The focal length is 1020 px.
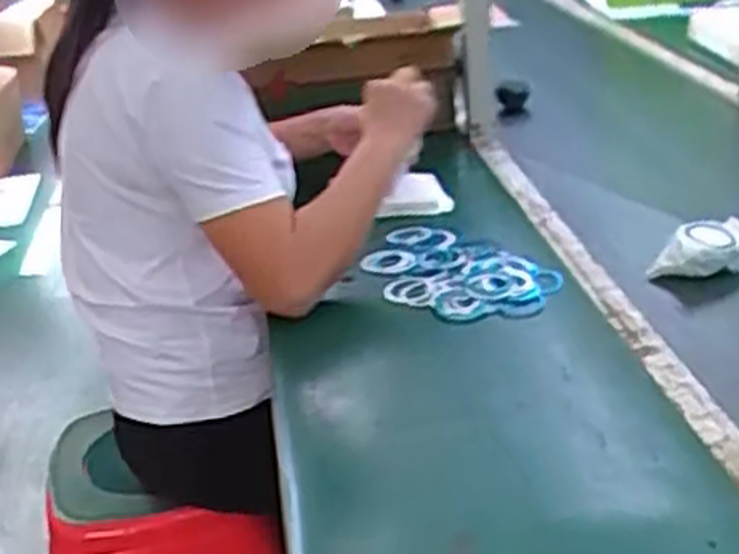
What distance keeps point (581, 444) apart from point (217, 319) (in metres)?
0.506

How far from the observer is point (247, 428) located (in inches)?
52.26

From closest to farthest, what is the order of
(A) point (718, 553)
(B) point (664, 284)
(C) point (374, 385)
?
(A) point (718, 553), (C) point (374, 385), (B) point (664, 284)

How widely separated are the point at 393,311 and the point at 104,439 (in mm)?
513

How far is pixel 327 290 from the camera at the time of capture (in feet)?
3.945

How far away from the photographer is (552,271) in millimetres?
1127

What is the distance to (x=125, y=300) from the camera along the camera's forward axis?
1197 millimetres

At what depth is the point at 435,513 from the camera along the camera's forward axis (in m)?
0.812

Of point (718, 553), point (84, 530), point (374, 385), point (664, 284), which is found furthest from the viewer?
point (84, 530)

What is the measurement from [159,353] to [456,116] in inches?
23.93

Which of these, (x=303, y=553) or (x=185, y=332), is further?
(x=185, y=332)

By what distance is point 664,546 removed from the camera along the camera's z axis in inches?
29.32

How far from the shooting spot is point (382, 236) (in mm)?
1278

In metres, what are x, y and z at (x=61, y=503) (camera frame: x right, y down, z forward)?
(-0.393, 0.290, 1.296)

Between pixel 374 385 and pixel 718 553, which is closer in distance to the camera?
pixel 718 553

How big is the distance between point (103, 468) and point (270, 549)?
0.297 metres

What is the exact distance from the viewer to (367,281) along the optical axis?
1.224 m

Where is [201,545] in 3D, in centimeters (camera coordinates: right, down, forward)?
(-21.3, 34.0, 128.8)

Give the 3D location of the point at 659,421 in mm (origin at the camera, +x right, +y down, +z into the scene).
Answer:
(252, 126, 888)

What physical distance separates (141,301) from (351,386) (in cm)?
32.9

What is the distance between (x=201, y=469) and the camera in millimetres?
1406

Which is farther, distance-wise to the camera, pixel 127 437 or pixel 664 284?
pixel 127 437

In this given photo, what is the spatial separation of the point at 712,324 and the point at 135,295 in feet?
2.193
